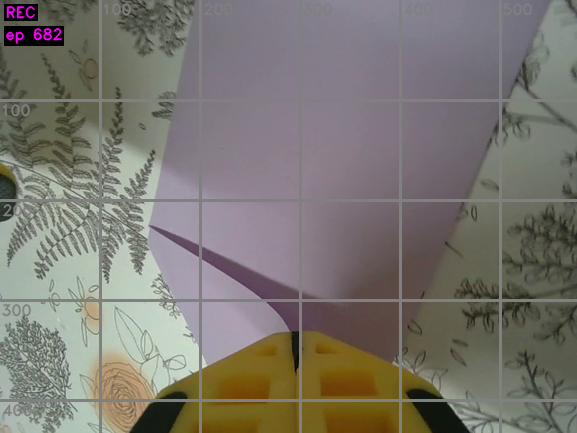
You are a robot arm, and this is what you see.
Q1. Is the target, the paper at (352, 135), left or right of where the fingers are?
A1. right

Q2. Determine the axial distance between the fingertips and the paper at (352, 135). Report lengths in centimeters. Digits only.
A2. 3.2

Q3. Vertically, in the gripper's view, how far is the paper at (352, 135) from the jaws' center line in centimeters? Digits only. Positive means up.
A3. 5.0

